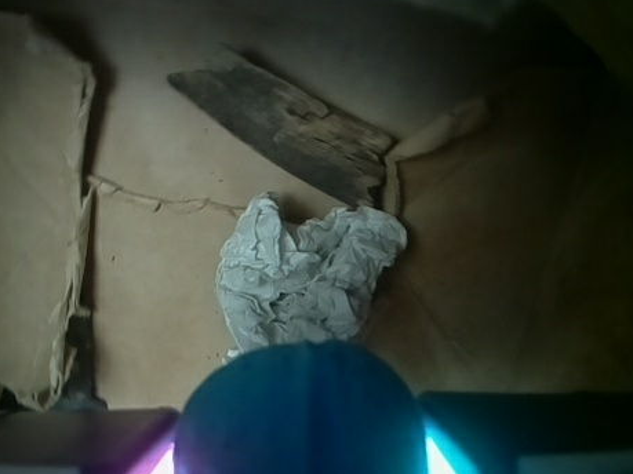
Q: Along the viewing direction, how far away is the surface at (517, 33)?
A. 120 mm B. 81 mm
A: A.
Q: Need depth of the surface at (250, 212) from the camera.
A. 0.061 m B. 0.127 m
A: B.
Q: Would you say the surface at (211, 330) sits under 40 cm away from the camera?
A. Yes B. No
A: A.
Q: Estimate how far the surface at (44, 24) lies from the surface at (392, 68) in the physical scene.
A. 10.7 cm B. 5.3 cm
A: A.
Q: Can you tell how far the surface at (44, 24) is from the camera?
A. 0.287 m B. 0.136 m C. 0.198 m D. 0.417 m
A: B.
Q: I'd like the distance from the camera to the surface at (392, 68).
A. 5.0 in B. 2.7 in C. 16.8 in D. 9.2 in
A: A.
